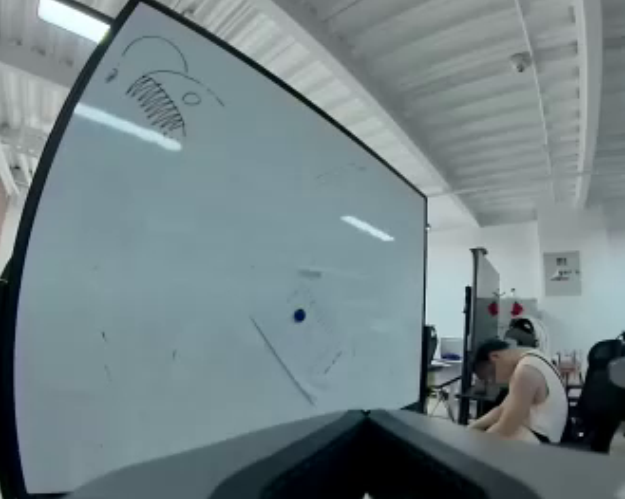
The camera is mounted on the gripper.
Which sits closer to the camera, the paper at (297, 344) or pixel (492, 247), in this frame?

That's the paper at (297, 344).

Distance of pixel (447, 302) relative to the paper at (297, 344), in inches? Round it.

About 129 inches.

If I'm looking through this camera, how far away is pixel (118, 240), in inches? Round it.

Looks like 18 inches.

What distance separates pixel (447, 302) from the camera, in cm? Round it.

Looks like 340 centimeters.

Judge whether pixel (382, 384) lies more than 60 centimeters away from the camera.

yep

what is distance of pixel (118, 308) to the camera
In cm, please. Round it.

Maybe 43 centimeters.

